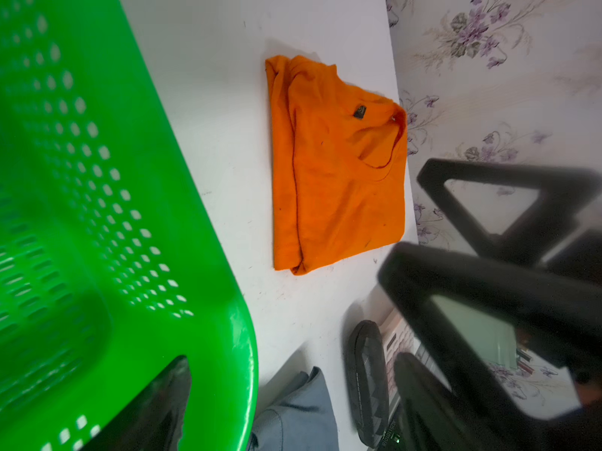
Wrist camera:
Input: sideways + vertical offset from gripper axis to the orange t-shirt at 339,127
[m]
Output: 0.051 m right / 0.047 m up
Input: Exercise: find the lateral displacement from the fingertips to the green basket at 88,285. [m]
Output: 0.120 m left
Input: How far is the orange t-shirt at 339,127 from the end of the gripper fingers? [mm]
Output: 259 mm
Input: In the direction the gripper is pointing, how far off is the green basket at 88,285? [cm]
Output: 5.3 cm
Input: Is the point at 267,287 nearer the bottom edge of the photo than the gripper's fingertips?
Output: no
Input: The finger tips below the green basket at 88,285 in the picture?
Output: yes
